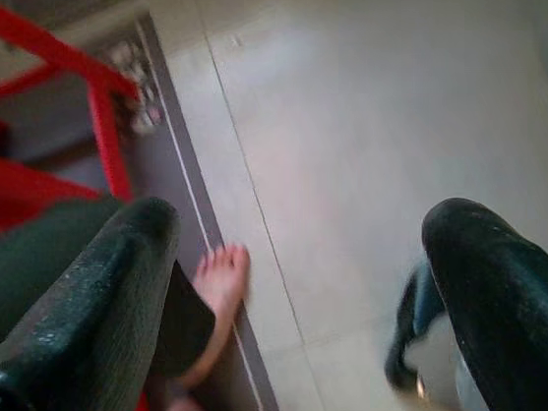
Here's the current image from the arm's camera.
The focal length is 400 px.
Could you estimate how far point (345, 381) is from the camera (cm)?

60.8 cm

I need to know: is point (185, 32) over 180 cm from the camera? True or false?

false

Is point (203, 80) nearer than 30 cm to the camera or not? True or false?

false

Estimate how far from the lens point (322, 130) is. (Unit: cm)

66.9 cm

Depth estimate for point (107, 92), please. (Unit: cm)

68.5 cm

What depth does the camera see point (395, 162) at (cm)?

63.8 cm

